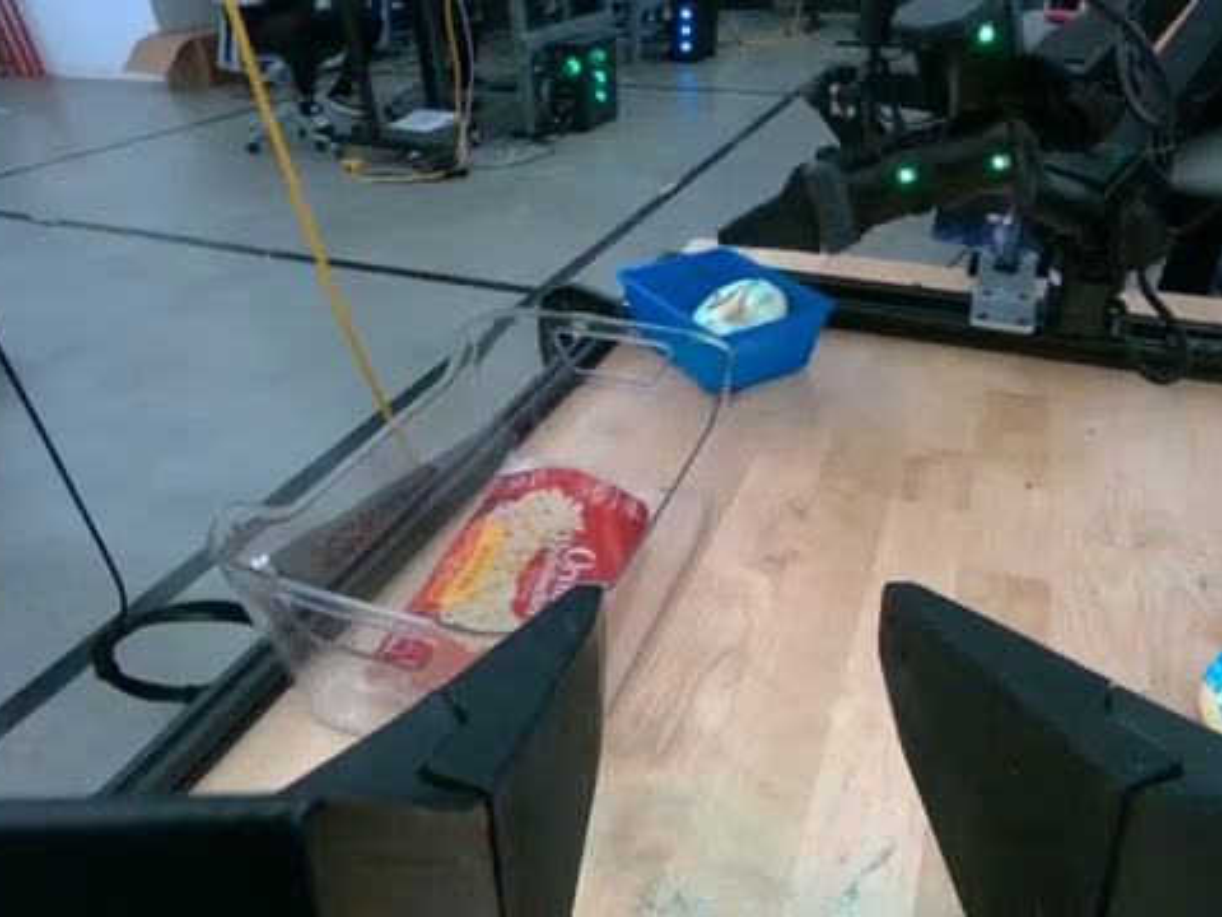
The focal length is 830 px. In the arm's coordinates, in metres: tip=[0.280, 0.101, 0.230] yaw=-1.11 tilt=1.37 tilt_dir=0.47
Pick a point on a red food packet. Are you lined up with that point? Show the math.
Red food packet: at (551, 533)
Spot straight below the gripper: below the image
Gap right in the image ≈ -0.077 m
Gap up in the image ≈ 0.285 m
Image right, in the arm's axes = (cos(yaw), sin(yaw)) = (cos(-1.11), sin(-1.11)) = (0.445, -0.896)
Image up, in the arm's axes = (-sin(yaw), cos(yaw)) = (0.896, 0.445)
Move = gap right × image right + gap up × image up = -0.077 × (0.445, -0.896) + 0.285 × (0.896, 0.445) = (0.221, 0.196) m
Target = tip + move = (0.280, 0.101) + (0.221, 0.196) = (0.501, 0.297) m
Distance to move = √(0.221² + 0.196²) = 0.295 m
Lined up (within 0.02 m)? 0.295 ≥ 0.02, so no
